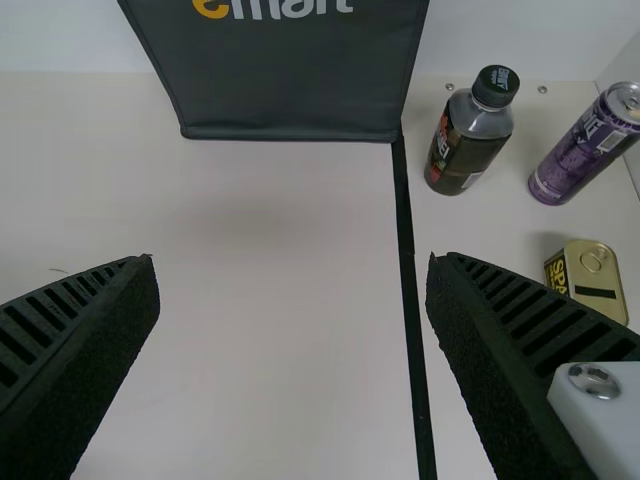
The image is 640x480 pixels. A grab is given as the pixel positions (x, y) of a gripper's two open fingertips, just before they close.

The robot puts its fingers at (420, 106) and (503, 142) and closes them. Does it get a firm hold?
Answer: No

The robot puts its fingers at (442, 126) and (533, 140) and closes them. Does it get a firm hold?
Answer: No

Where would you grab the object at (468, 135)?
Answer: [[444, 90], [525, 126]]

